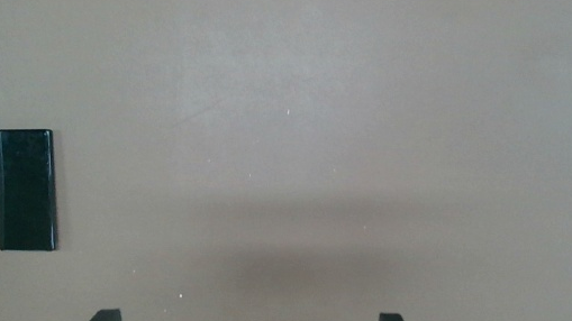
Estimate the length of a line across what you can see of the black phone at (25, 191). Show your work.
True span ~ 15.6 cm
Edges: (22, 129), (28, 249)
Span in the image = sqrt((28 - 22)**2 + (249 - 129)**2) = 120 px
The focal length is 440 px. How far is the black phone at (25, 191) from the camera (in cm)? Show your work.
Depth = focal length * true span / span in the image = 440 * 15.6 / 120 = 57.2 cm
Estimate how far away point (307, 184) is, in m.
0.56
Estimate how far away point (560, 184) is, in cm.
55.8
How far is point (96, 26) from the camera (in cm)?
54.3
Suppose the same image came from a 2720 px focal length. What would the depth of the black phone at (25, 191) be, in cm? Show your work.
Depth = focal length * true span / span in the image = 2720 * 15.6 / 120 = 353.6 cm
